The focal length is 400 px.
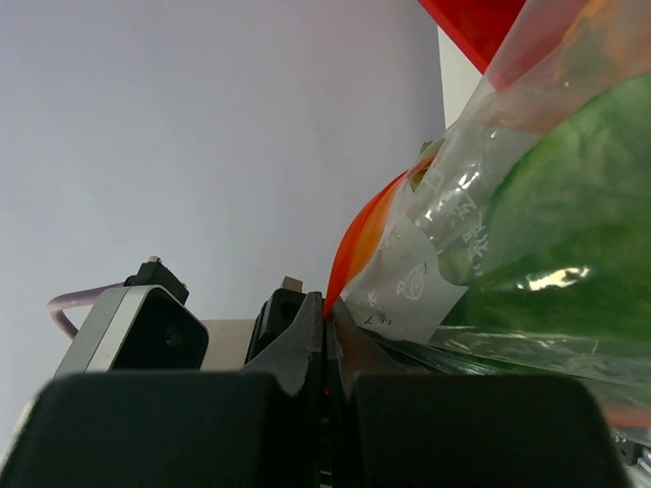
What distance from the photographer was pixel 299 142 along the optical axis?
59.5cm

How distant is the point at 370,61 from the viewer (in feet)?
1.869

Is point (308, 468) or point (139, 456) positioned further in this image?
point (308, 468)

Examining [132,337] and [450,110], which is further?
[450,110]

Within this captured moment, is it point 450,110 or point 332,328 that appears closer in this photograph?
point 332,328

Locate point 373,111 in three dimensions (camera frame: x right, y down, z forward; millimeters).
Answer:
(67, -207, 600)

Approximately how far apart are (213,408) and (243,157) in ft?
1.919

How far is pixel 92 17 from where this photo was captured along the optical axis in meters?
0.481

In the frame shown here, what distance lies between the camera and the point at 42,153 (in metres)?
0.526

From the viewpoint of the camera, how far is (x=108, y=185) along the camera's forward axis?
22.02 inches

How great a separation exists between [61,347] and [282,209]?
42.4cm

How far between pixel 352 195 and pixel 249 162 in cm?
17.1

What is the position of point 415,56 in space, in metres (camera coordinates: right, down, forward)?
(0.126, -0.281, 0.579)

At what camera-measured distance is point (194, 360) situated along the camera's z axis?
0.164m

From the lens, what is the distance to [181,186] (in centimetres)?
58.2

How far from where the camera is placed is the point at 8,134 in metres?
0.510

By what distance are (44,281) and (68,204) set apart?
130 millimetres
